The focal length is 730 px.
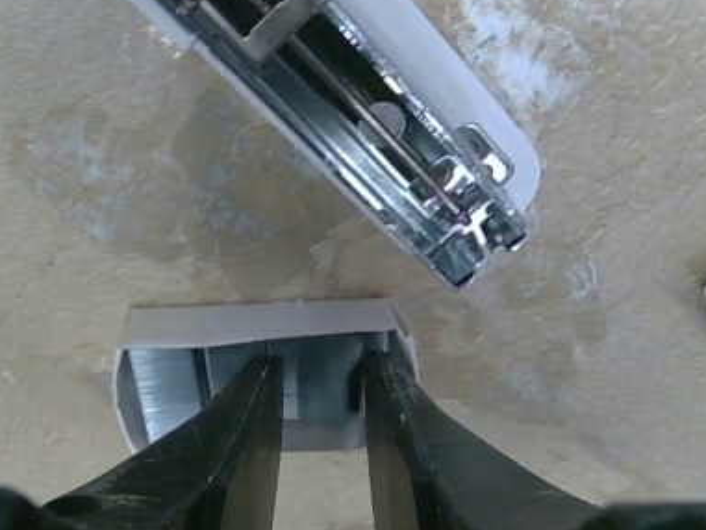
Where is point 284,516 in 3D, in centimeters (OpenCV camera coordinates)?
(-1.8, 6.5, 18.5)

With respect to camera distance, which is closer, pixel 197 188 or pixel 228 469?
pixel 228 469

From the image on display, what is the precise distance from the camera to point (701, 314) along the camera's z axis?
0.522 feet

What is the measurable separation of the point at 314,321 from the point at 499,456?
63 millimetres

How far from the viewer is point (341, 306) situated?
149mm

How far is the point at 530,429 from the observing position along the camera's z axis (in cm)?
17.4

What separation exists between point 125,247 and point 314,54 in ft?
0.206

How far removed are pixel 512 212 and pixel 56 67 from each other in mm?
80

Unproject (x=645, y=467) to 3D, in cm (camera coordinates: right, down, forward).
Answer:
(7.3, 5.1, 18.4)

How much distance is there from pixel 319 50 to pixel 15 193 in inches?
2.75

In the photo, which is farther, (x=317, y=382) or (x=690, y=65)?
(x=317, y=382)

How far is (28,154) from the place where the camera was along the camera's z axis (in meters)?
0.130

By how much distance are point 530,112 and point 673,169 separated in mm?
31

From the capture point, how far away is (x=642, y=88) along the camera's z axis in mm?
132

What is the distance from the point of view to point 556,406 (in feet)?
0.560

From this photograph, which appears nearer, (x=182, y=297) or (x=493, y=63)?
(x=493, y=63)

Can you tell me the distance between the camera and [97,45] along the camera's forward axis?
0.398ft

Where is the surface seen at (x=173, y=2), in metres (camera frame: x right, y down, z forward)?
(-0.023, -0.033, 0.092)

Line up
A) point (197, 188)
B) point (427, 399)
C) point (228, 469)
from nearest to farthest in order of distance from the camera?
point (228, 469) < point (427, 399) < point (197, 188)

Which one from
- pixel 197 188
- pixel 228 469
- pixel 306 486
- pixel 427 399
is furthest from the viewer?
pixel 306 486

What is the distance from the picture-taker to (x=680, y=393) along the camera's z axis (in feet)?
0.562

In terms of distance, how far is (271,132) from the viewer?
131mm

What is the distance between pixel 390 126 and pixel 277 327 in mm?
55
